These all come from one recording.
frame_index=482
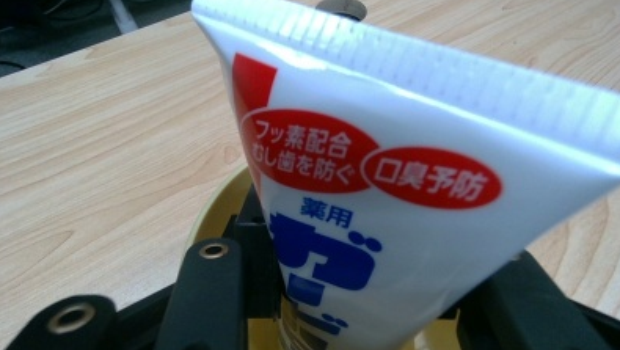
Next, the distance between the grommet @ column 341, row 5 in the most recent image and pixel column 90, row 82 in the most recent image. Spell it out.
Twenty-four centimetres

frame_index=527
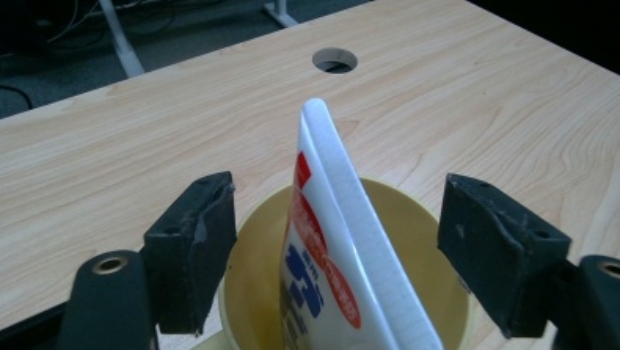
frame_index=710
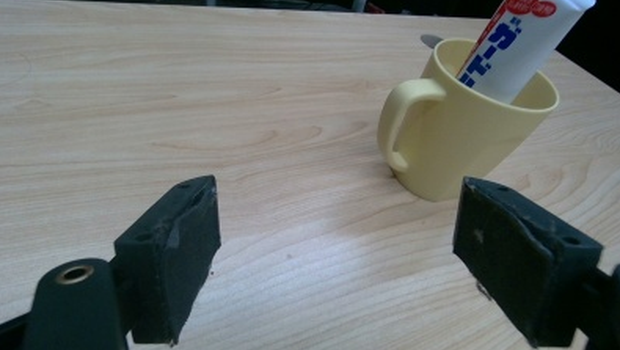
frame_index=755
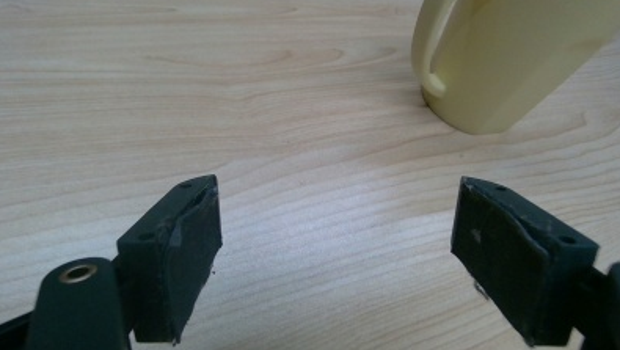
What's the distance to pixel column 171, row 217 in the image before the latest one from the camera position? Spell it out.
Seven centimetres

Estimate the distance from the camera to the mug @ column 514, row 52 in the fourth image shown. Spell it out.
Eighteen centimetres

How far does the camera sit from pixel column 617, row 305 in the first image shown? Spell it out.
Eighteen centimetres

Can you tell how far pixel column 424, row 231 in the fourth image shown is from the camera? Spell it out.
Eighteen centimetres

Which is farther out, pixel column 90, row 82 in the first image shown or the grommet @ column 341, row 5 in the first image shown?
The grommet @ column 341, row 5 in the first image shown

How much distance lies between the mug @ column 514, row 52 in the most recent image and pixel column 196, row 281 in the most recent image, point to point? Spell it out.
Nineteen centimetres

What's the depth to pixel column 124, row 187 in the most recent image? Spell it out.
Sixteen centimetres

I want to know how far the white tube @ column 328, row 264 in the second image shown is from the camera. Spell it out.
Six centimetres

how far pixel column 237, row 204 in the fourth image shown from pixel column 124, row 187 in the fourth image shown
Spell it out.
Five centimetres

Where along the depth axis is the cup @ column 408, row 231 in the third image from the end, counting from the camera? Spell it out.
Fifteen centimetres

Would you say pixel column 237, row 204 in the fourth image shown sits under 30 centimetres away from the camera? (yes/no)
Yes

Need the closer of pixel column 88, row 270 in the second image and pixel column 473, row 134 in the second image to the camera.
Pixel column 88, row 270 in the second image

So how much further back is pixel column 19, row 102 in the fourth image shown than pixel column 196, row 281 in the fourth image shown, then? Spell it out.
Ten centimetres

